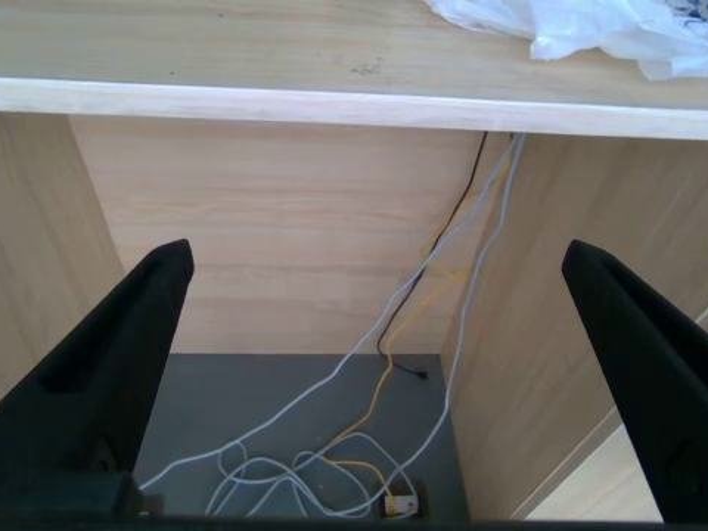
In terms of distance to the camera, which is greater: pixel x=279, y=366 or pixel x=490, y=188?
pixel x=279, y=366
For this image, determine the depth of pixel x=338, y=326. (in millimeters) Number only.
1195
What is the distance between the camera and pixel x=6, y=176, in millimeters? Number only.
642
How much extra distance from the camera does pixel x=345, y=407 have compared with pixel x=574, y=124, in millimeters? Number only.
937
